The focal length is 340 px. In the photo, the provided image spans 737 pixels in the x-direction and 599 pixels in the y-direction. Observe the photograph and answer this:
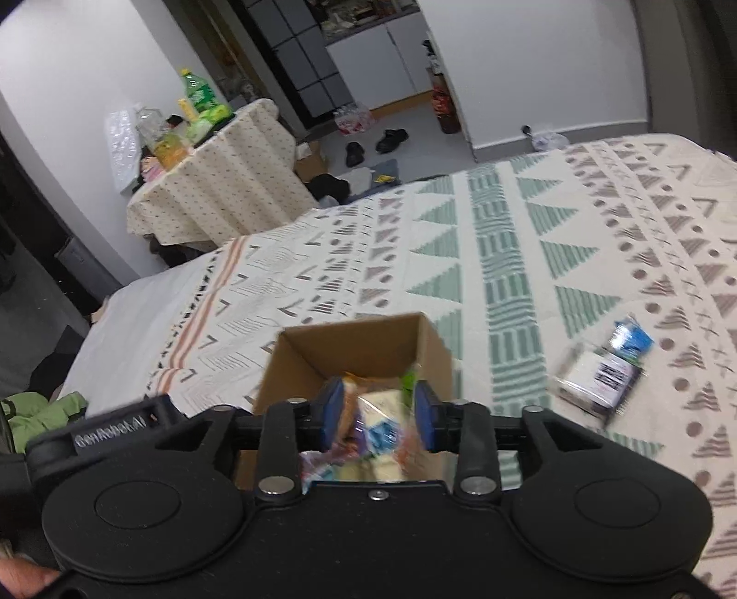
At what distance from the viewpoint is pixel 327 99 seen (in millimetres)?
2810

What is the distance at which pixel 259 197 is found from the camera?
0.861 metres

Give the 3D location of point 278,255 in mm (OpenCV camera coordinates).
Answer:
(-194, -93, 649)

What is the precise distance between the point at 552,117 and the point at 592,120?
198 millimetres

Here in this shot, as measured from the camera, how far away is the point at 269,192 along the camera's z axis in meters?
0.929

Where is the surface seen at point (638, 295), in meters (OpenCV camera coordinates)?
(0.275, -0.008, 0.286)

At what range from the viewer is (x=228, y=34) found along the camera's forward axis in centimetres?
220.8

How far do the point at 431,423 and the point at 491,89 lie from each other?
1.487 meters

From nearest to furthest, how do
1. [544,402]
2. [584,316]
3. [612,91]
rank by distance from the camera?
[544,402] < [584,316] < [612,91]

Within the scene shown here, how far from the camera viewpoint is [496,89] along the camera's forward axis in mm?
1165

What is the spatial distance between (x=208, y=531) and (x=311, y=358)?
1.024 feet

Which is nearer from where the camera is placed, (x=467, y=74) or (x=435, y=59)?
(x=467, y=74)

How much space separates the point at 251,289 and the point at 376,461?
0.456 metres

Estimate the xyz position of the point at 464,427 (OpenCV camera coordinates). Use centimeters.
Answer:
(2.2, 3.2, 8.3)

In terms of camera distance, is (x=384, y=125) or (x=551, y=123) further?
(x=384, y=125)

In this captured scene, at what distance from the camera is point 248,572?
35mm

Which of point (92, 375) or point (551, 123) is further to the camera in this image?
point (551, 123)

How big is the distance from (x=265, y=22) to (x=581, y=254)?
3309 millimetres

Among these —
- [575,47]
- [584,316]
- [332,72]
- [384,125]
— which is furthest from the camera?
[332,72]

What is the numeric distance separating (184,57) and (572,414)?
2016 mm

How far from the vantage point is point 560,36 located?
90.6 cm

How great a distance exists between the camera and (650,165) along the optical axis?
1.227ft

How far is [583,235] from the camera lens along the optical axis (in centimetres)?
37.0
